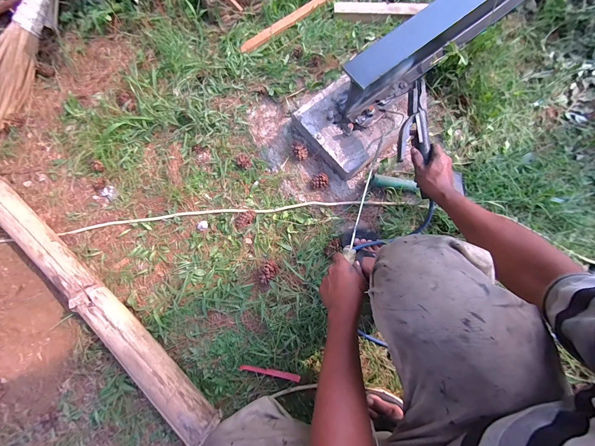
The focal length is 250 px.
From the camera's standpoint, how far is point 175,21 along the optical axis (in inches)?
34.49

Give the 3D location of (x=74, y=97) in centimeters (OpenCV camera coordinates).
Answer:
(-71.3, -40.2, 81.4)

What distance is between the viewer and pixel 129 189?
30.38 inches

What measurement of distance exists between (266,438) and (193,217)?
55.5 cm

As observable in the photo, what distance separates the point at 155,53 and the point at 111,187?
0.48 m

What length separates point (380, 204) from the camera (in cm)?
74.0

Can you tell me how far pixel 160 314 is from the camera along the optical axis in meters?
0.69

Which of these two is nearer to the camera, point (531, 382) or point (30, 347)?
point (531, 382)

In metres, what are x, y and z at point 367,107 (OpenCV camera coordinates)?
(0.199, -0.327, 0.723)

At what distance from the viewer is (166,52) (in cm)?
85.7

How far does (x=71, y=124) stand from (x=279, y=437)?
1.04 metres

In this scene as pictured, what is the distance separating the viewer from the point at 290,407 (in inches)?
25.48

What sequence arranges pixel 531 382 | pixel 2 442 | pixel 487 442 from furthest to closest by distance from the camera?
pixel 2 442, pixel 531 382, pixel 487 442

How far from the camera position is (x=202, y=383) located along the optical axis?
2.159ft

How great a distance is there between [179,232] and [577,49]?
148.5 centimetres

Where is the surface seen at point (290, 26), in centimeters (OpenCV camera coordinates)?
(-2.2, -67.1, 87.0)

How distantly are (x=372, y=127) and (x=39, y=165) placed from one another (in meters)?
1.03

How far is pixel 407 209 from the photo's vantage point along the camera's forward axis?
733 millimetres

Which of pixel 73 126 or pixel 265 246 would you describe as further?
pixel 73 126

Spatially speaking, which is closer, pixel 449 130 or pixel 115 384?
pixel 115 384

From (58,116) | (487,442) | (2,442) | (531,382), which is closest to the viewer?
(487,442)

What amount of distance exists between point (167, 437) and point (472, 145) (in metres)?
1.16

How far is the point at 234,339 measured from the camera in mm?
684
